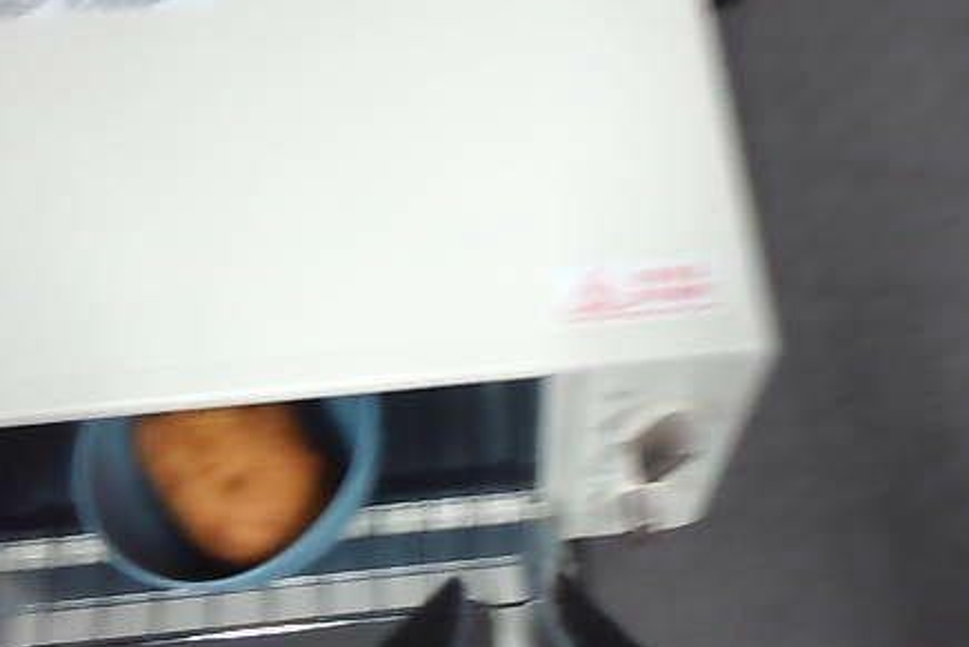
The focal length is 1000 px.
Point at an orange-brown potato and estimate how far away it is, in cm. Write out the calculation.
Pixel: (238, 474)
Edges: (170, 508), (302, 426)
Apparent size = √((302 − 170)² + (508 − 426)²) = 155 px
Real size ≈ 5.9 cm
Depth = focal length × real size / apparent size = 1000 × 5.9 / 155 = 38.1 cm
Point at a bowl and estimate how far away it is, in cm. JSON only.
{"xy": [121, 508], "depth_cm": 39.0}
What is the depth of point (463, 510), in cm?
47.1
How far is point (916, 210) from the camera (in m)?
0.602
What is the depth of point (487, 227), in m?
0.348
